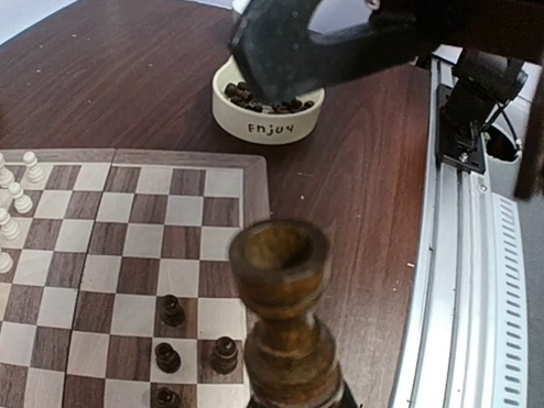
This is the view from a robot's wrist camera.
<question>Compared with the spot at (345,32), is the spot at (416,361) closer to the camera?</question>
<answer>no</answer>
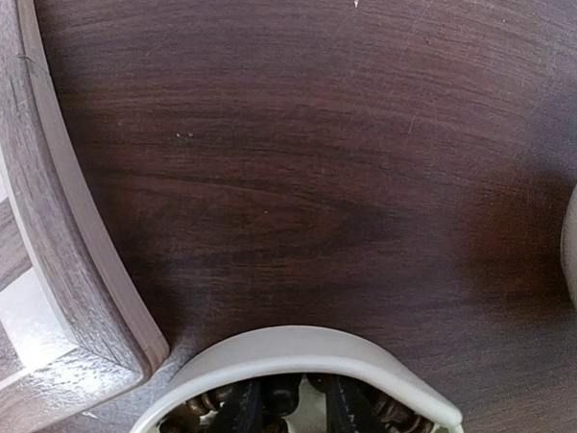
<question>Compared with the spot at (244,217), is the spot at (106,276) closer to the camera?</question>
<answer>yes</answer>
